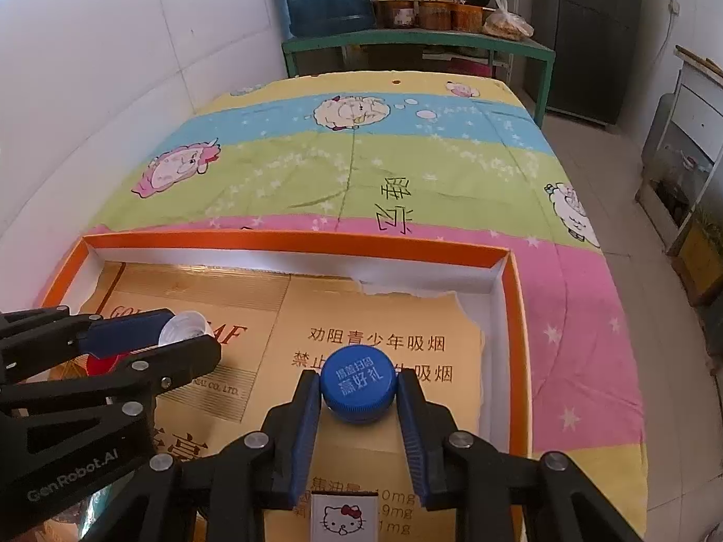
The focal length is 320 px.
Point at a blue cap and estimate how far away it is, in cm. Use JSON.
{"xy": [359, 385], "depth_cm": 11.6}
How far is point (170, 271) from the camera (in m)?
0.188
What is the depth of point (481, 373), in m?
0.133
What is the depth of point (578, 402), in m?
0.123
